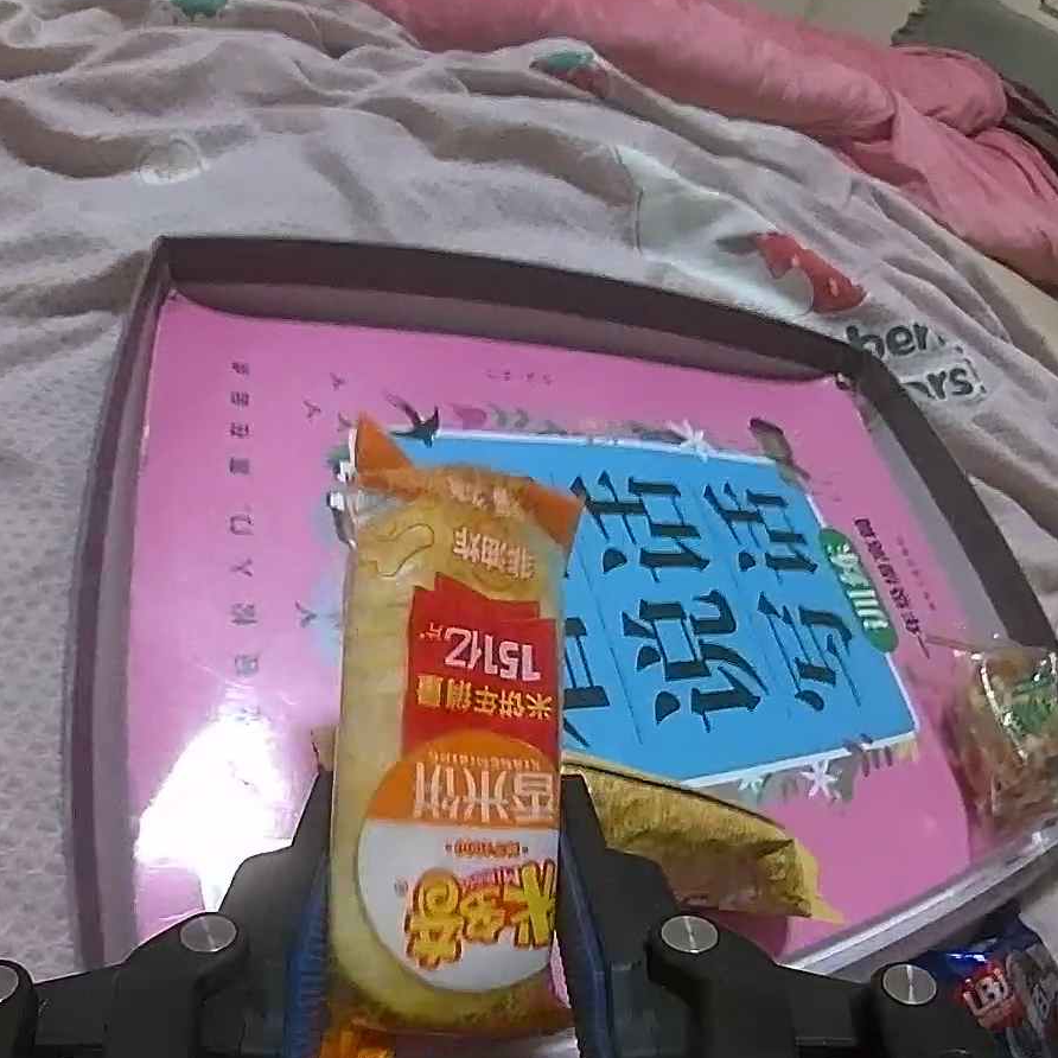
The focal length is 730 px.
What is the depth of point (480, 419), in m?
0.219
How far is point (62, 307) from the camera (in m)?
0.194
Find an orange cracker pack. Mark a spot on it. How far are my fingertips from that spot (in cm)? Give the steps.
Where the fingertips would meet: pixel (455, 797), depth ≈ 13.1 cm
Orange cracker pack: pixel (443, 867), depth ≈ 9.0 cm
Ahead = object depth − fingertip depth = 9.0 − 13.1 = -4.1 cm
Right of the fingertips ≈ -0.2 cm
Down from the fingertips ≈ -0.1 cm
Straight-line distance = √(ahead² + right² + down²) = √((-4.1)² + (-0.2)² + (-0.1)²) = 4.1 cm
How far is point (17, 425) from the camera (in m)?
0.166
